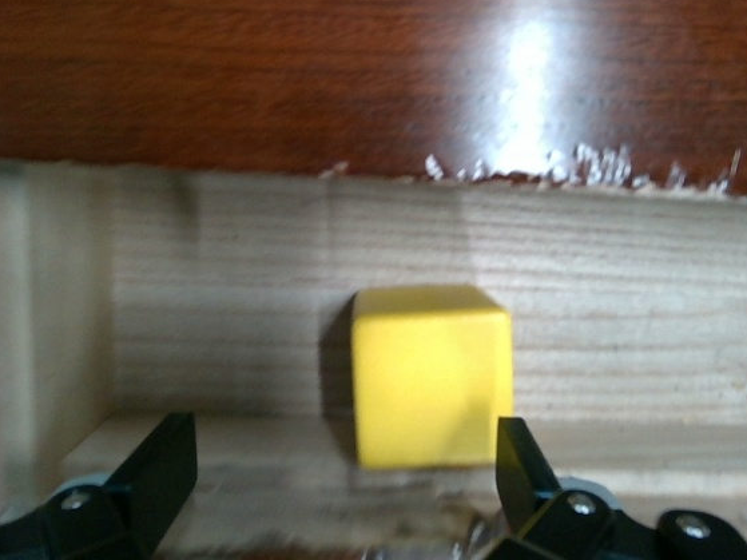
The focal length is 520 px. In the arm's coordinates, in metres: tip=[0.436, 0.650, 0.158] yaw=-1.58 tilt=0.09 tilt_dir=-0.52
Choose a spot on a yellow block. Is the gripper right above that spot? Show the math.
Yellow block: at (428, 373)
Spot straight below the gripper: (351, 426)
Offset right in the image: about 0.025 m
Offset up in the image: about 0.017 m
Image right, in the arm's axes = (cos(yaw), sin(yaw)) = (cos(-1.58), sin(-1.58)) = (-0.009, -1.000)
Image up, in the arm's axes = (-sin(yaw), cos(yaw)) = (1.000, -0.009)
Move = offset right * image right + offset up * image up = 0.025 * (-0.009, -1.000) + 0.017 * (1.000, -0.009) = (0.017, -0.025) m
Target = tip + move = (0.436, 0.650) + (0.017, -0.025) = (0.453, 0.625) m
Length of the move = sqrt(0.017^2 + (-0.025)^2) = 0.030 m
Lined up (within 0.02 m)? 0.030 >= 0.02, so no
